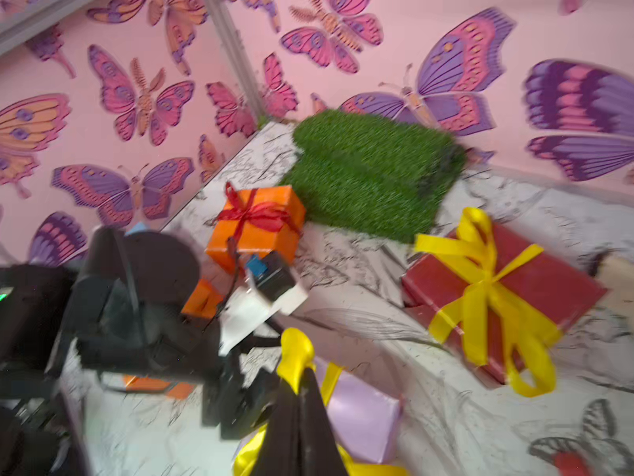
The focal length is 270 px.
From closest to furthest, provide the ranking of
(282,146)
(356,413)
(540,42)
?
1. (356,413)
2. (540,42)
3. (282,146)

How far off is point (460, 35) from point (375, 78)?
15.6cm

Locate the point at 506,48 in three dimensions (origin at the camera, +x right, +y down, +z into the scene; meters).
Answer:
(0.254, -0.239, 0.378)

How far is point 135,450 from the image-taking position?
0.371 metres

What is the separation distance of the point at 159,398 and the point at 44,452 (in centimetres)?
16.7

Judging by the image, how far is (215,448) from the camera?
1.145ft

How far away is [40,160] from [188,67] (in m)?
0.365

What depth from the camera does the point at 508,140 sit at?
45.9 centimetres

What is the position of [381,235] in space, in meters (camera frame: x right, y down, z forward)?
(0.107, -0.004, 0.460)

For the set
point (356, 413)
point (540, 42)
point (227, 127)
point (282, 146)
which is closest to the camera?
point (356, 413)

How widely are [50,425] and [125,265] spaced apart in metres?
0.485

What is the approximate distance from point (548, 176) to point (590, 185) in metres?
0.050

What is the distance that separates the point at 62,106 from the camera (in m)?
0.473

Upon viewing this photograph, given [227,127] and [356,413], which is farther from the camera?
[227,127]

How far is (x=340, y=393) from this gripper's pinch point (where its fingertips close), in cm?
21.2

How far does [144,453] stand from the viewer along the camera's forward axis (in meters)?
0.366

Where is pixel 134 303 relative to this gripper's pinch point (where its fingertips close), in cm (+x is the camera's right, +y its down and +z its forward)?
(-10.9, -1.0, 6.5)

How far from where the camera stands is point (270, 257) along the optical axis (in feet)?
0.837

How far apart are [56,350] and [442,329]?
34.6 centimetres

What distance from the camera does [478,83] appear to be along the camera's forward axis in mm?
426

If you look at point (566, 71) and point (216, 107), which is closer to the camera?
point (566, 71)

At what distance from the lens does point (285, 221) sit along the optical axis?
0.441 meters

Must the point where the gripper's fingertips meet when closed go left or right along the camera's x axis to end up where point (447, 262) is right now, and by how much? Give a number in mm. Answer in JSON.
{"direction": "right", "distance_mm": 159}

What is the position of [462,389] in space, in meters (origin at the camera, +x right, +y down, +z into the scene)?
(0.166, 0.162, 0.325)

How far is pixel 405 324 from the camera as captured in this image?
1.241ft

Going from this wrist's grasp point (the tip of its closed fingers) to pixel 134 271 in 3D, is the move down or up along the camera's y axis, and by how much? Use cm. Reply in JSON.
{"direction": "up", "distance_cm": 2.9}

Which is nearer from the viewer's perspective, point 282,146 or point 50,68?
point 50,68
